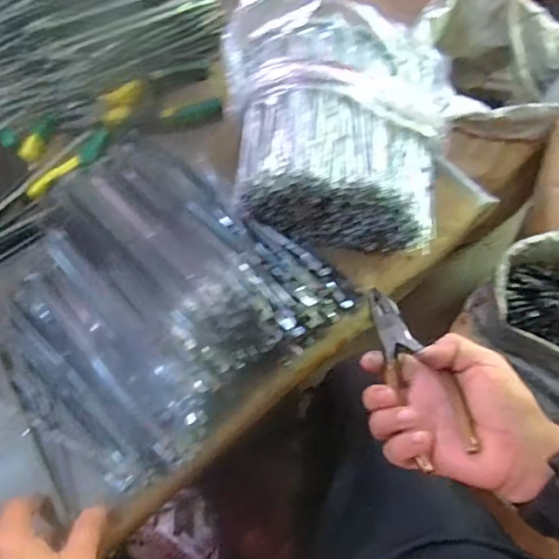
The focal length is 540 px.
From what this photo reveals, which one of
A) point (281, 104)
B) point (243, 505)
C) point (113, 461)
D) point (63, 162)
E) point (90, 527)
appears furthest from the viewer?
point (243, 505)

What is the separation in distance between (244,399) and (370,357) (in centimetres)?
11.4

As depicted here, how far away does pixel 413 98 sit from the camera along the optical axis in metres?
0.496

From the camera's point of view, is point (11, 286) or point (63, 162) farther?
point (63, 162)

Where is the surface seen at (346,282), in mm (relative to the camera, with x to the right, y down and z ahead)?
(63, 6, 484)

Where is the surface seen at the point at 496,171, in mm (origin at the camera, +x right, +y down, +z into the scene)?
(344, -163, 845)

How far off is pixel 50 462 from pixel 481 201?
45.1 centimetres

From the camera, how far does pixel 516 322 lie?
22.99 inches

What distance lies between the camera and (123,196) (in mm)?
464

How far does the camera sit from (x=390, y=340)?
0.407 meters

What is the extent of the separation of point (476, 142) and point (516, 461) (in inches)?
24.53

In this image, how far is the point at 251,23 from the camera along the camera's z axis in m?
0.517

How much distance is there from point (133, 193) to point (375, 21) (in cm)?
25.8

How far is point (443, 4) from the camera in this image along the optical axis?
36.24 inches

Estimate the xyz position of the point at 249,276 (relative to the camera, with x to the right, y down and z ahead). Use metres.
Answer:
(-0.021, 0.000, 0.422)

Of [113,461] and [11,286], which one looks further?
[11,286]

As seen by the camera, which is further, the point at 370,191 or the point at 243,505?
the point at 243,505

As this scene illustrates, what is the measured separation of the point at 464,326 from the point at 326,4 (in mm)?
351

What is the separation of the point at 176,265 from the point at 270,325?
85mm

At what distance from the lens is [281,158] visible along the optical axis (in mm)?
447

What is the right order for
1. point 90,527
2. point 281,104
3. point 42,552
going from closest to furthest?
point 42,552, point 90,527, point 281,104

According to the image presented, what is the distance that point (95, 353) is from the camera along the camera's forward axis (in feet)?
1.418

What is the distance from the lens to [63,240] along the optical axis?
453 mm
